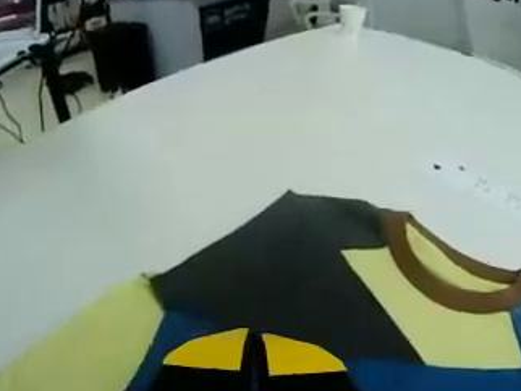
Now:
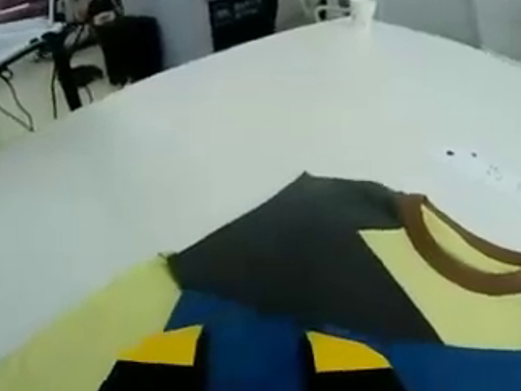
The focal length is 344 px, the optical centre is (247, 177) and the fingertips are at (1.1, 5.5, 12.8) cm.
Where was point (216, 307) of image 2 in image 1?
[200, 329]
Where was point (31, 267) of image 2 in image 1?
[21, 283]
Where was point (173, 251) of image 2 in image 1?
[157, 271]
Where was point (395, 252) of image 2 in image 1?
[378, 272]
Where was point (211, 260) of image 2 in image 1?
[201, 275]
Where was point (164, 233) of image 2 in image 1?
[150, 250]
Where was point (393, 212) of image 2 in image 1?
[378, 230]
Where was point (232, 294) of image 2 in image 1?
[218, 315]
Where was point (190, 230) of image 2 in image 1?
[175, 249]
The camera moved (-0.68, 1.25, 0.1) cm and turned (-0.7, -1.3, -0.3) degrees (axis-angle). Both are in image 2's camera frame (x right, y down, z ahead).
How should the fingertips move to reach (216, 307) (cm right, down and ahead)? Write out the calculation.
Match in image 1: (200, 329)
Lens distortion: too large to triangulate
Depth ≈ 21.4 cm
Right of the camera ≈ -2.0 cm
Down from the camera ≈ 8.6 cm
From the fingertips = (right, down, depth) - fingertips = (-2.0, 8.6, 21.4) - (1.1, 5.5, 12.8) = (-3.1, 3.1, 8.6) cm
Between the fingers? no
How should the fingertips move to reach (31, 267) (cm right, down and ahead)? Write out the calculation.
Match in image 1: (21, 283)
Lens distortion: too large to triangulate
Depth ≈ 24.9 cm
Right of the camera ≈ -18.8 cm
Down from the camera ≈ 7.9 cm
From the fingertips = (right, down, depth) - fingertips = (-18.8, 7.9, 24.9) - (1.1, 5.5, 12.8) = (-19.9, 2.4, 12.1) cm
Between the fingers? no
